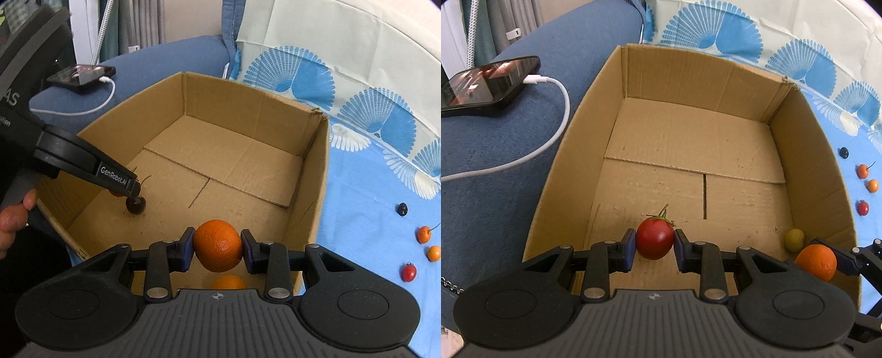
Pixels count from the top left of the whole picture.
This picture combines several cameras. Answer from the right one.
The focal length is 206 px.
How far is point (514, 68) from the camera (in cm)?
13.4
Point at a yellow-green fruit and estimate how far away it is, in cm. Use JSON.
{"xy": [795, 239], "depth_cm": 20.0}
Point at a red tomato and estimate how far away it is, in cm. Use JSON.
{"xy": [654, 241], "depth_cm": 13.3}
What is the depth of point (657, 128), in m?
0.290
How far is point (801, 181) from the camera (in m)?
0.227
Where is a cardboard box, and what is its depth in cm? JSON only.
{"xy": [573, 154], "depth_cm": 16.3}
